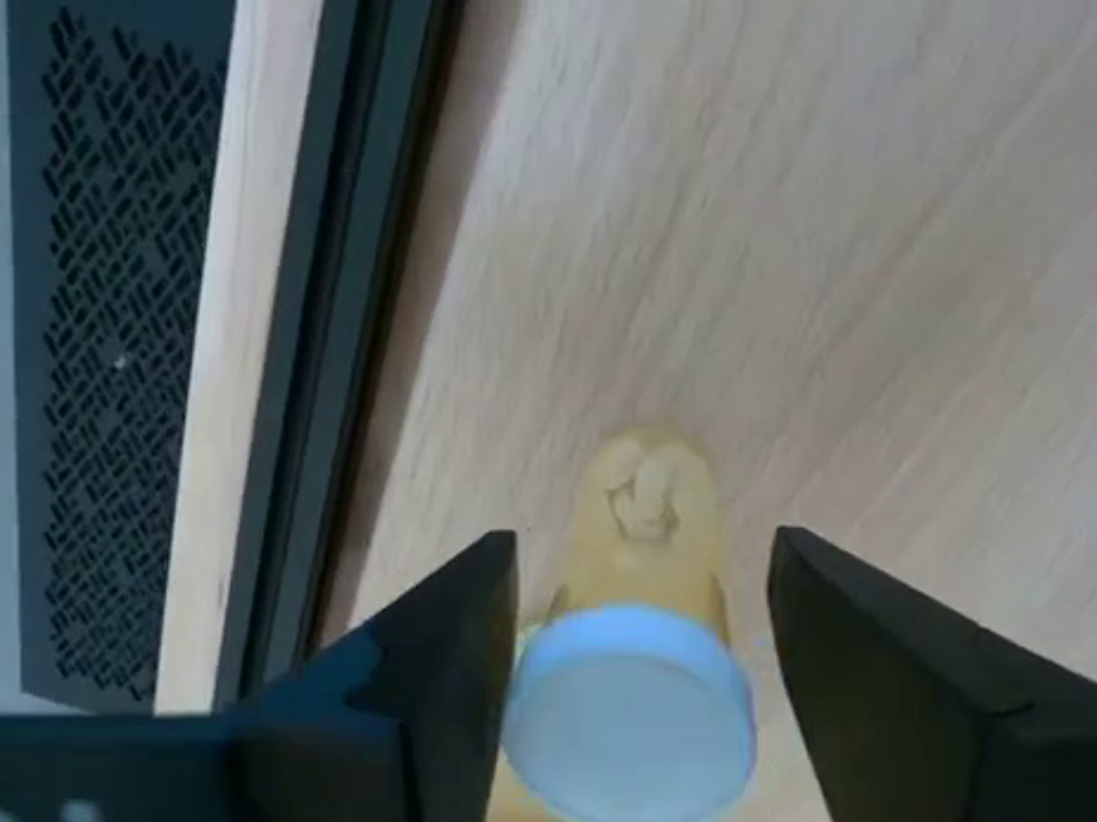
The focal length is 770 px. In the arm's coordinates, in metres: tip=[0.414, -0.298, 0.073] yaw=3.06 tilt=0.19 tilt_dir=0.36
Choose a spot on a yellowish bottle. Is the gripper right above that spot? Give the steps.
Yellowish bottle: at (630, 678)
Going straight down, the gripper lands at: (645, 559)
Offset right in the image ≈ 0.001 m
Offset up in the image ≈ 0.007 m (as if seen from straight overhead; perspective puts the point's pixel below the landing spot)
Image right, in the arm's axes = (cos(yaw), sin(yaw)) = (cos(3.06), sin(3.06)) = (-0.997, 0.082)
Image up, in the arm's axes = (-sin(yaw), cos(yaw)) = (-0.082, -0.997)
Move = offset right × image right + offset up × image up = 0.001 × (-0.997, 0.082) + 0.007 × (-0.082, -0.997) = (-0.002, -0.007) m
New position = tip + move = (0.414, -0.298) + (-0.002, -0.007) = (0.412, -0.305) m
Length of the move = √((-0.002)² + (-0.007)²) = 0.007 m
Lined up (within 0.02 m)? 0.007 < 0.02, so yes
